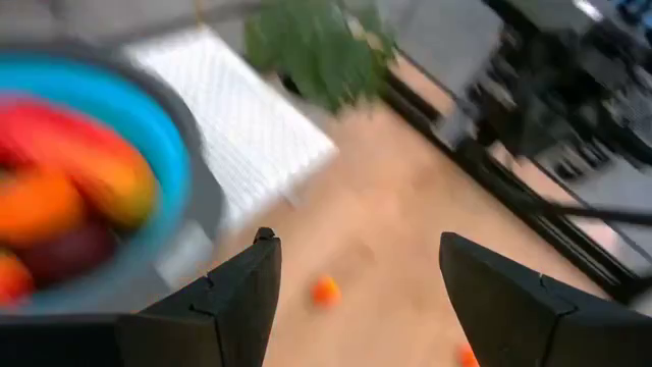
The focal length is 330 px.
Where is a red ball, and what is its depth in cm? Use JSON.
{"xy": [59, 259], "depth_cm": 19.2}
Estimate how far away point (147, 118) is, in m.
0.25
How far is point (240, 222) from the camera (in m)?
0.29
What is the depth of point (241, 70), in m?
0.39
